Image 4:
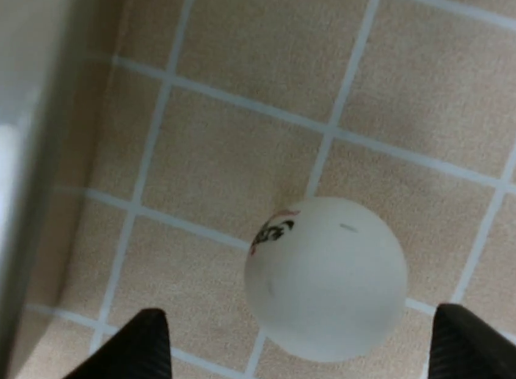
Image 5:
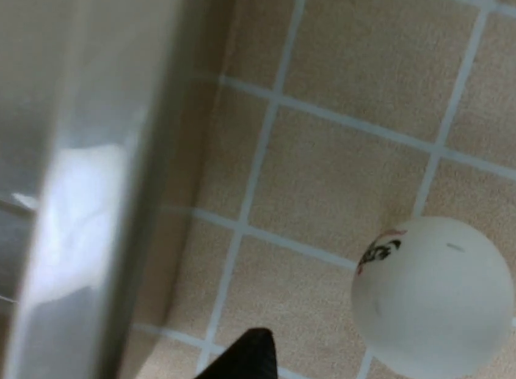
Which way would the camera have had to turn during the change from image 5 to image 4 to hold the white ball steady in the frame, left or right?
left
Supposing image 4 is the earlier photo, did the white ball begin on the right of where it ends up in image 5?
no
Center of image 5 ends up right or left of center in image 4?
left
